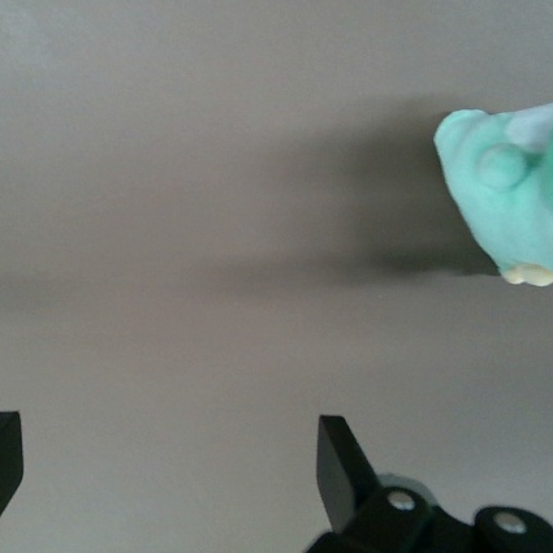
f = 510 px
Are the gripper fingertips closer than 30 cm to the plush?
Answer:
Yes.
